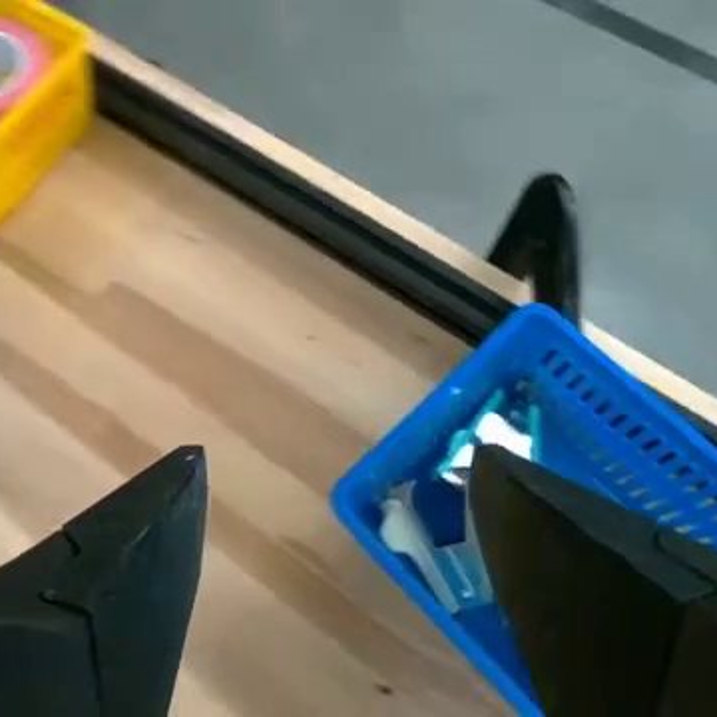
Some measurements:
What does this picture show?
A gripper's two dark fingers are over a wooden tabletop, with a blue basket of small items on the right and part of a yellow container in the top left corner.
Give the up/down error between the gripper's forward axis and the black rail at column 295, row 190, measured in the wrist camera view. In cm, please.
up: 2.2 centimeters
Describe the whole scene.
Two dark gripper fingers reach in from the bottom of the view over a light wooden surface edged by a black strip. A blue plastic basket holding white and teal items sits on the right, and a yellow container with a pink ring-shaped item is partly visible at the top left. Beyond the table's edge there is a grey floor and a black curved object.
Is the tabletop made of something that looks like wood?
Yes, it looks like wood.
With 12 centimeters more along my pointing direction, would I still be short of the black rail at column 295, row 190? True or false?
true
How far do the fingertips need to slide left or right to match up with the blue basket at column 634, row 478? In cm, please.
right: 12.9 centimeters
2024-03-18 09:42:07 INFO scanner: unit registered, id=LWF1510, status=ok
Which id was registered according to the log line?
The registered id is LWF1510.
